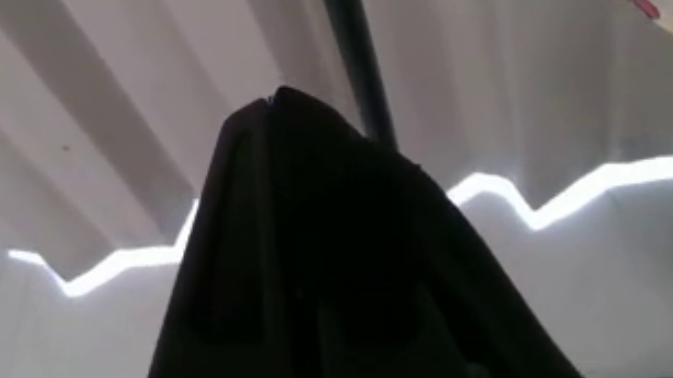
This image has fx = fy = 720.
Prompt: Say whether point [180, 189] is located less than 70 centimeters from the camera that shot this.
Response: No.

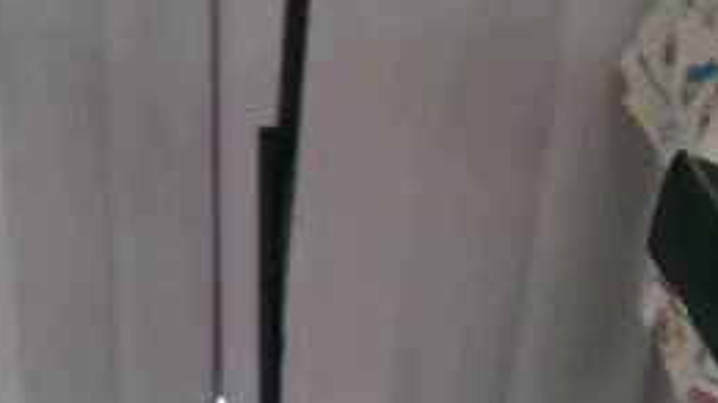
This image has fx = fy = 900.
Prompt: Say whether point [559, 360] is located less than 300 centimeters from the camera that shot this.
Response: Yes.

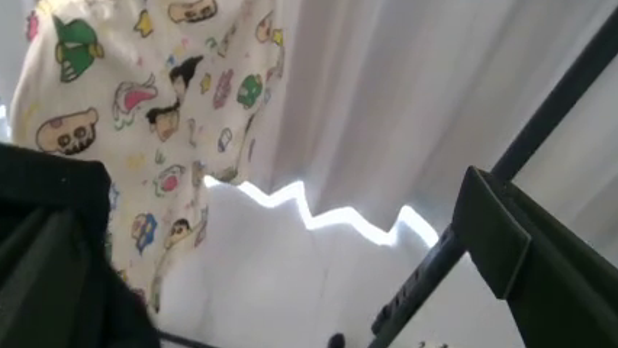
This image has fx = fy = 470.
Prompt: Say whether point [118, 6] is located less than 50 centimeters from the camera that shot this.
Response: Yes.

